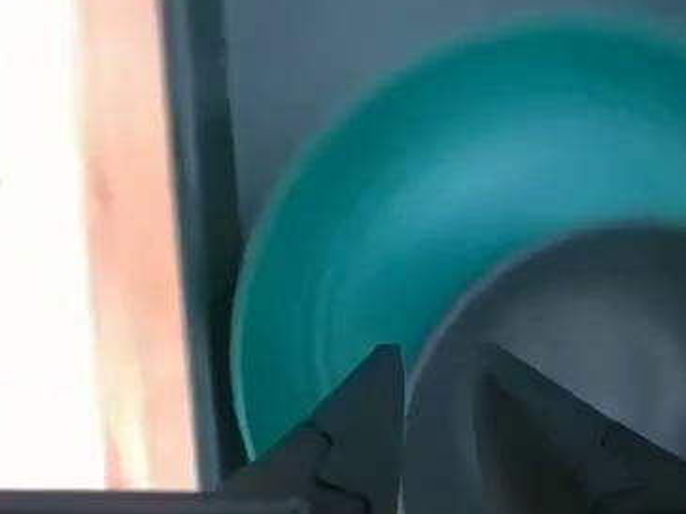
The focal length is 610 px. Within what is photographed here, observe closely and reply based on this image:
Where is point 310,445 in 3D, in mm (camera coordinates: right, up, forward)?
(-3, -21, 68)

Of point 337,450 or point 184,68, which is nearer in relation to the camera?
point 337,450

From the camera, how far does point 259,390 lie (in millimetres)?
230

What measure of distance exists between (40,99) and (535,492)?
24.6 cm

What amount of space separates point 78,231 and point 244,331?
0.289ft

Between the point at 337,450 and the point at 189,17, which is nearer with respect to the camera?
the point at 337,450

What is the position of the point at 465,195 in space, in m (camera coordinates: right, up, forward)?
(0.052, 0.026, 0.258)

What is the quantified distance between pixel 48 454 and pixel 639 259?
245 mm

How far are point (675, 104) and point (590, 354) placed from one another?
4.27 inches

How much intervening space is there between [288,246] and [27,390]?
0.422 ft

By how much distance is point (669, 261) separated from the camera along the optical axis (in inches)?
7.72

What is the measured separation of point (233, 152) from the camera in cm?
25.3

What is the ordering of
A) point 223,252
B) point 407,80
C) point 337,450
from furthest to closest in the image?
1. point 223,252
2. point 407,80
3. point 337,450

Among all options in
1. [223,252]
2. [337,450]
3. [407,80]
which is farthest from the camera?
[223,252]

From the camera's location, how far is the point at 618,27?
217 millimetres

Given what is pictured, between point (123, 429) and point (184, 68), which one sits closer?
point (184, 68)

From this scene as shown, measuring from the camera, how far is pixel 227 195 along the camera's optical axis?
25.0cm

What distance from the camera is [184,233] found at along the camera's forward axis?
24.2 cm

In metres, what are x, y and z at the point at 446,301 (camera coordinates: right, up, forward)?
(0.044, -0.019, 0.259)

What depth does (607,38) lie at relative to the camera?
22.0 cm

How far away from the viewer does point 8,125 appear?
25.1 centimetres

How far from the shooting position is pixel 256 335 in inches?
8.92

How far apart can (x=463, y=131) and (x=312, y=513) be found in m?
0.224
